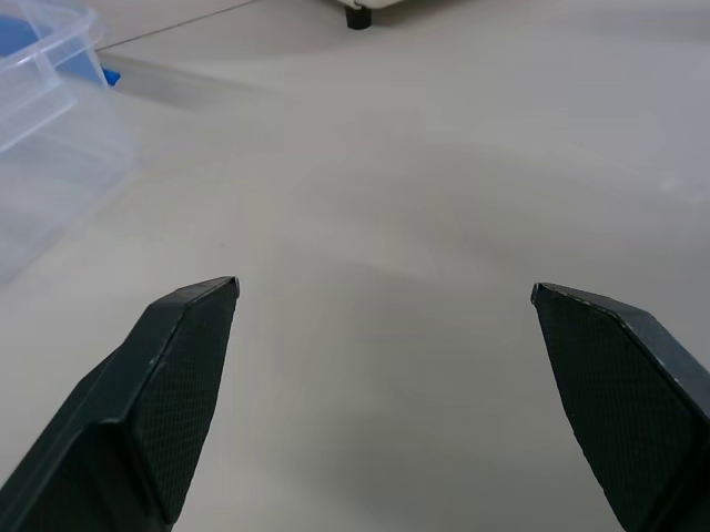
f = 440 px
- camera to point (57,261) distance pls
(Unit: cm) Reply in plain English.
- The estimated depth of point (57,261) from the camera is 18.7 cm.
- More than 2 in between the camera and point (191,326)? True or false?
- True.
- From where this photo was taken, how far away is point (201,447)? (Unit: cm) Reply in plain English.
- The z-distance from the camera to point (201,447) is 7.6 cm.
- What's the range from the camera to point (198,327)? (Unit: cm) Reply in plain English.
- The z-distance from the camera to point (198,327) is 7.5 cm.
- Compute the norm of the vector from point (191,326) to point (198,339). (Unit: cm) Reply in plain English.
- The estimated distance from point (198,339) to point (191,326) is 0.4 cm.
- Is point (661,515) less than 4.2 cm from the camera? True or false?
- False.
